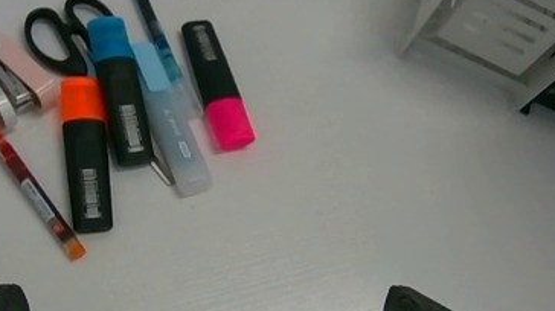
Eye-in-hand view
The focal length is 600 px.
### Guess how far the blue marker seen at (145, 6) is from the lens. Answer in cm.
Roughly 43.2 centimeters from the viewpoint.

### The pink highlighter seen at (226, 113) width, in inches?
1.1 inches

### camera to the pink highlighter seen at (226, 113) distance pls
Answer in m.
Roughly 0.403 meters from the viewpoint.

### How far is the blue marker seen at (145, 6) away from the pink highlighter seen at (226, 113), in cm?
About 10.7 centimeters, straight-line.

